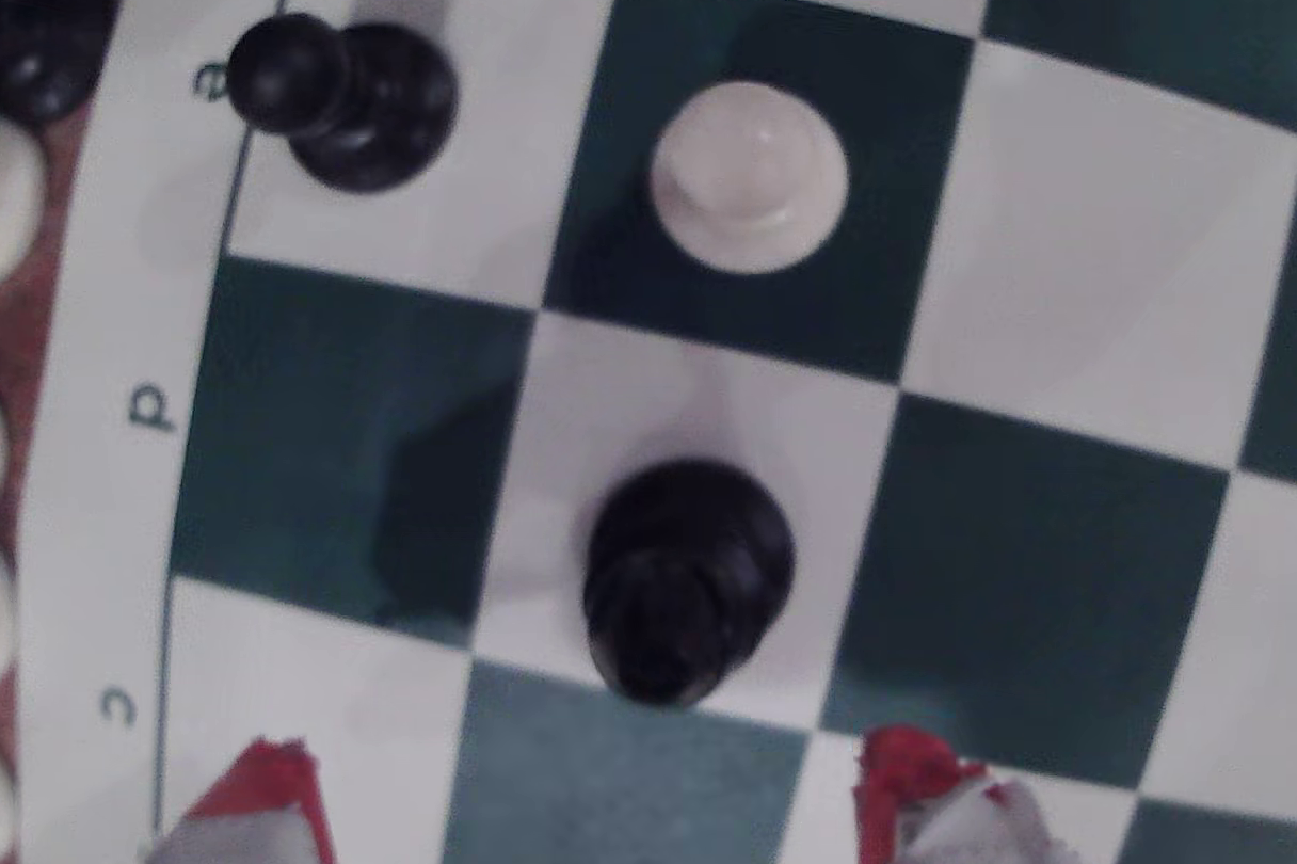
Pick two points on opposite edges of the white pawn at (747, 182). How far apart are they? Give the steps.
True size ≈ 1.8 cm
Edge pixels: (707, 263), (791, 95)
Apparent size = √((791 - 707)² + (263 - 95)²) = 188 px
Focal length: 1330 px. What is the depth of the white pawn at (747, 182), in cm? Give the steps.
Depth = focal length × true size / apparent size = 1330 × 1.8 / 188 = 12.7 cm
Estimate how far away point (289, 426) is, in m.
0.135
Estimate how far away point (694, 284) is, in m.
0.131
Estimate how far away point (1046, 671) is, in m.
0.136
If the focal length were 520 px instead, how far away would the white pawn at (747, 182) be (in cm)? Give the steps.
Depth = focal length × true size / apparent size = 520 × 1.8 / 188 = 5.0 cm
